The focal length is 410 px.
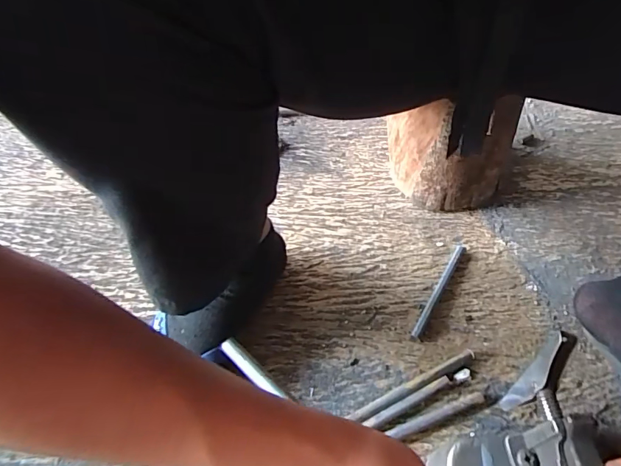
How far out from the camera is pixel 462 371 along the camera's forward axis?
475 mm

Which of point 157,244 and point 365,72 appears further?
point 365,72

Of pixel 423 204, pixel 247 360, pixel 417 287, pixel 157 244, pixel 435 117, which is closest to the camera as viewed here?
pixel 157 244

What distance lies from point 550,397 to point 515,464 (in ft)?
0.208

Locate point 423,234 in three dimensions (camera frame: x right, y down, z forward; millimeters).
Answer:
(165, -1, 589)

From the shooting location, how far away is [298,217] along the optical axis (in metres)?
0.604

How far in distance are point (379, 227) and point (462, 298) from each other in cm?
14.8

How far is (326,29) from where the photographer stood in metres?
0.345

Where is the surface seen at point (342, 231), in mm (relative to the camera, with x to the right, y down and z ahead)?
(49, -4, 593)

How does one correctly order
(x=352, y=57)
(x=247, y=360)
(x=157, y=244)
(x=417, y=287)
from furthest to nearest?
(x=417, y=287), (x=352, y=57), (x=247, y=360), (x=157, y=244)

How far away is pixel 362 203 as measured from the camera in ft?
2.047

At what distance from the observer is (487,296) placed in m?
0.531

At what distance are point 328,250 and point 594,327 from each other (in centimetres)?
33.2

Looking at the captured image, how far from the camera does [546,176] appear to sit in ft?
2.124

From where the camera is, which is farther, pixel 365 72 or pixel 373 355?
pixel 373 355

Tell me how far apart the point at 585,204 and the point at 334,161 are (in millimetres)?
404

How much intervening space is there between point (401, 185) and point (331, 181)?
110 millimetres

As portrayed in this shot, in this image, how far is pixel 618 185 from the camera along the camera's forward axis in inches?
24.82

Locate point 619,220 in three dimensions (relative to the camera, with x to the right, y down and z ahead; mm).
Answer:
(473, -20, 595)

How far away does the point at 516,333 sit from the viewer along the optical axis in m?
0.502

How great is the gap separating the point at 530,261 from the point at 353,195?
0.879 feet

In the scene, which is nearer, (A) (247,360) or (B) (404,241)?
(A) (247,360)

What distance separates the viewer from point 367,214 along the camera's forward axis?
2.001ft
